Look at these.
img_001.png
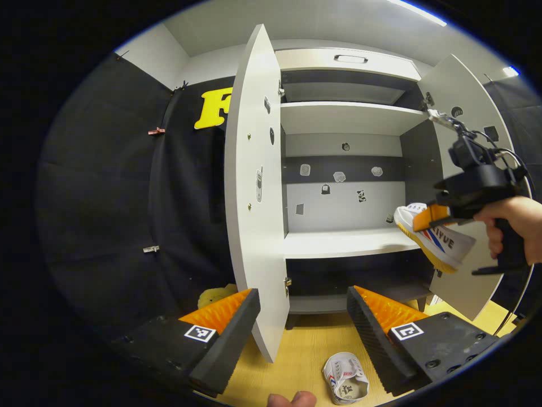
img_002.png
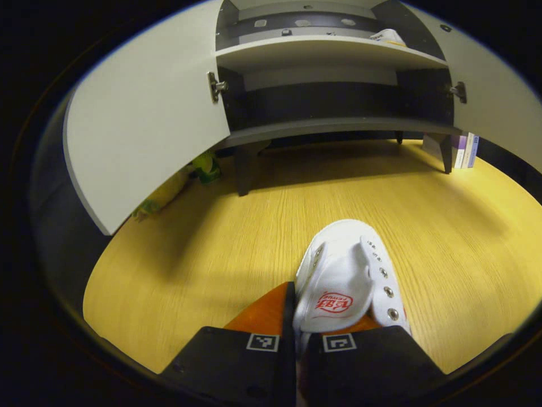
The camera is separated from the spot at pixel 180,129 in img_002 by 16.4 centimeters.
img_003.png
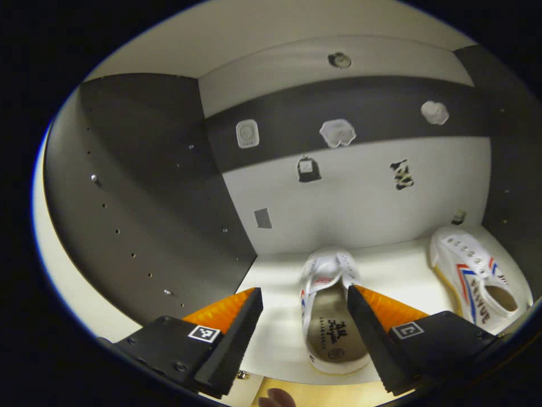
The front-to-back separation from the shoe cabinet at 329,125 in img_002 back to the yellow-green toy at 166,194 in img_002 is 14.0 centimeters.
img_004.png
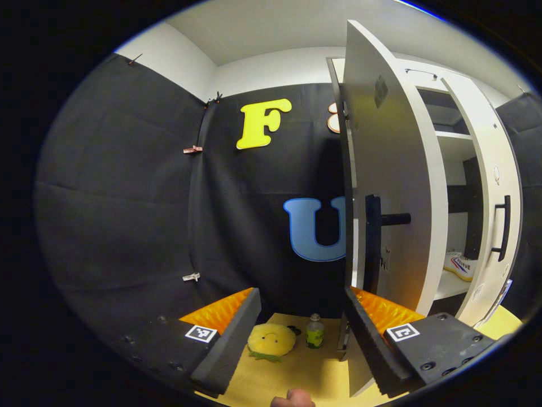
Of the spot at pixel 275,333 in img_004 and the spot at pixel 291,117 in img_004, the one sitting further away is the spot at pixel 291,117 in img_004.
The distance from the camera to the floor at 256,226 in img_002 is 27.1 centimeters.
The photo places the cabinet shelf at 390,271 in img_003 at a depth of 21.8 centimeters.
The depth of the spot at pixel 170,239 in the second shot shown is 28.8 centimeters.
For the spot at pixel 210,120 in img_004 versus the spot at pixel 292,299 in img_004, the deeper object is the spot at pixel 210,120 in img_004.
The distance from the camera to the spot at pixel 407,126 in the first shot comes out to 45.2 centimeters.
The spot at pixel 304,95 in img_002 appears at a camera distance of 42.2 centimeters.
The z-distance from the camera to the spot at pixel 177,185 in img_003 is 20.9 centimeters.
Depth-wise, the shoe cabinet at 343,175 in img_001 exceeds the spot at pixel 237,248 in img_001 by 44.8 centimeters.
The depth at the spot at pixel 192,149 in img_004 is 83.8 centimeters.
